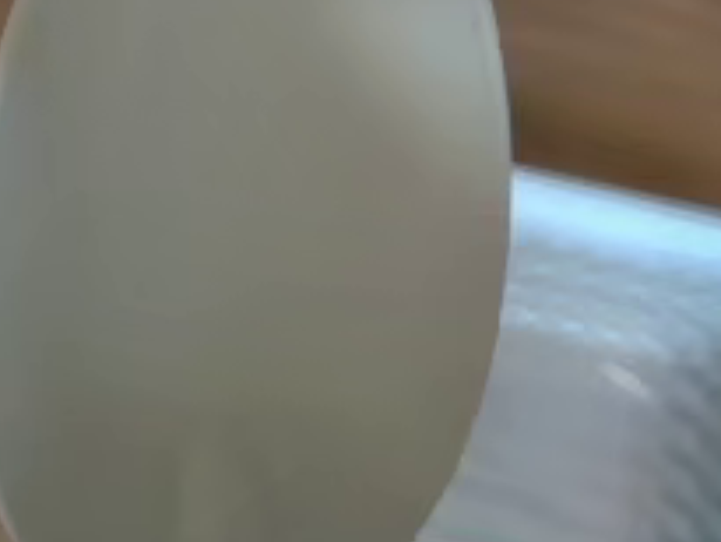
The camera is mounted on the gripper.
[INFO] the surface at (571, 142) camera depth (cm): 39.5
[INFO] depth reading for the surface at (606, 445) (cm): 37.0
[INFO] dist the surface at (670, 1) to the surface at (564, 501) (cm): 17.7
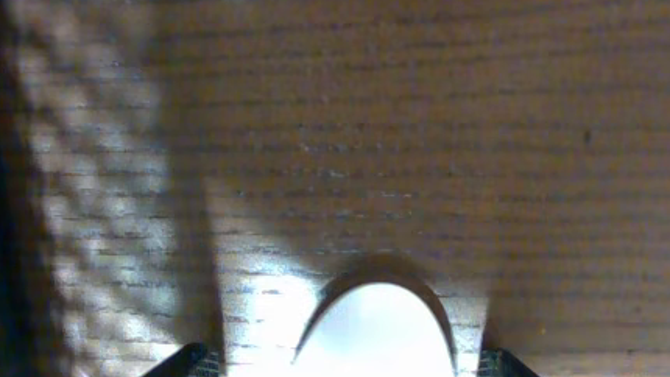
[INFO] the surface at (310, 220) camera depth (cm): 8.8
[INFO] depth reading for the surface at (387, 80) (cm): 8.0
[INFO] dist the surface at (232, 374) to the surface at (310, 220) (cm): 3.7
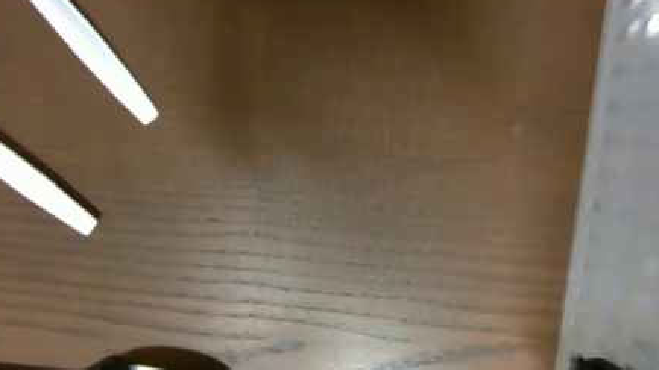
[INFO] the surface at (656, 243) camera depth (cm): 21.9
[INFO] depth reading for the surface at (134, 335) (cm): 21.4
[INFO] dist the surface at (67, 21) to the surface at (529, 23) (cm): 18.4
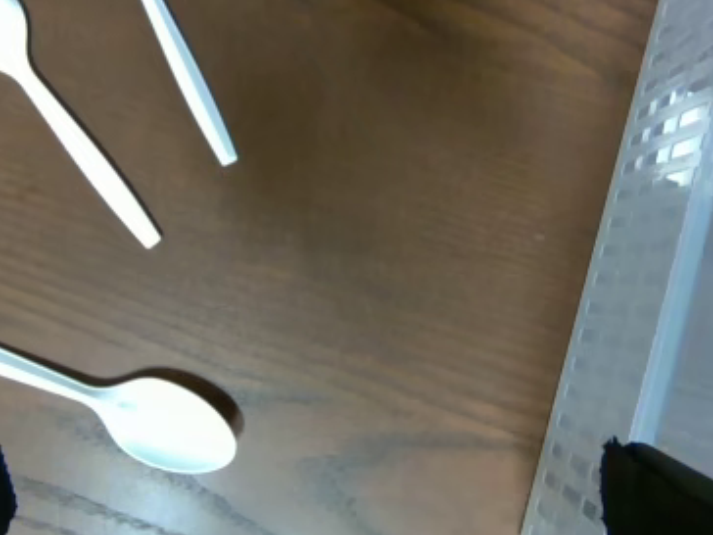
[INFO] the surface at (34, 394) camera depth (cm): 27.6
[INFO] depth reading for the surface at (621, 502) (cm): 9.4
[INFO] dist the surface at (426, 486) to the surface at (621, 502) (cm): 22.2
